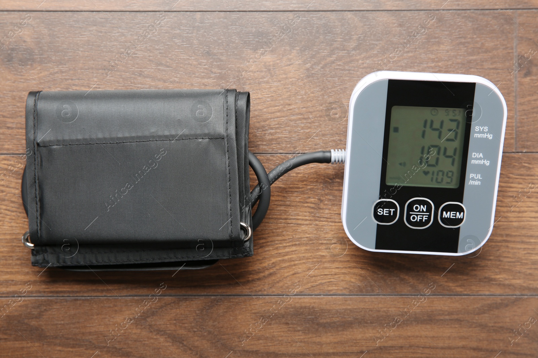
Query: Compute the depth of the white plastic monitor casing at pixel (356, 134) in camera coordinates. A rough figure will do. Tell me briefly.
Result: The camera is separated from the white plastic monitor casing at pixel (356, 134) by 10 inches.
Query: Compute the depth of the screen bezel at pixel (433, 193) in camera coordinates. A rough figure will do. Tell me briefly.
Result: The camera is separated from the screen bezel at pixel (433, 193) by 10 inches.
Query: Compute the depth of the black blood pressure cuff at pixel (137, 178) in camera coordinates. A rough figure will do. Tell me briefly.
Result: The camera is separated from the black blood pressure cuff at pixel (137, 178) by 10 inches.
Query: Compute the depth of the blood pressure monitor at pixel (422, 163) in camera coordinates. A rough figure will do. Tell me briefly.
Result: The camera is separated from the blood pressure monitor at pixel (422, 163) by 10 inches.
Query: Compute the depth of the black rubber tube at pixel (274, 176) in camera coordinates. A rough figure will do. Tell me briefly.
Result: The camera is separated from the black rubber tube at pixel (274, 176) by 10 inches.
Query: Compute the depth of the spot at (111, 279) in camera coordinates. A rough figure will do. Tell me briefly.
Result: The camera is separated from the spot at (111, 279) by 11 inches.
